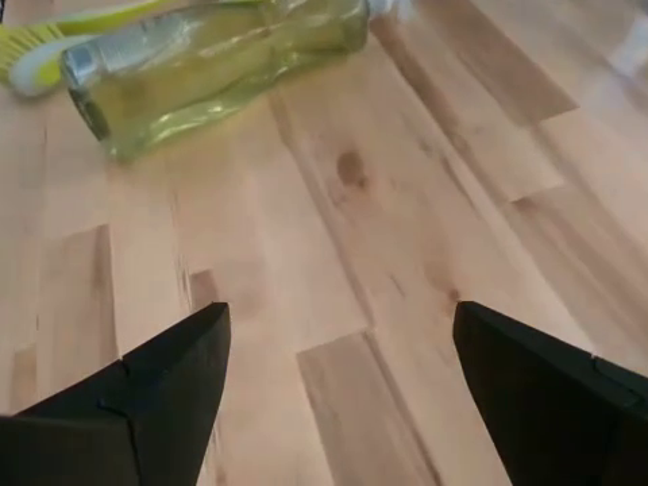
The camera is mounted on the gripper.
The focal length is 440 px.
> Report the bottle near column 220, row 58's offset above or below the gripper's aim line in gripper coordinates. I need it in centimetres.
7.0 cm up
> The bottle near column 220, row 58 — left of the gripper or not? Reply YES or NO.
YES
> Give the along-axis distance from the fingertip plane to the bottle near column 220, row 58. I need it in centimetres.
About 21.9 cm
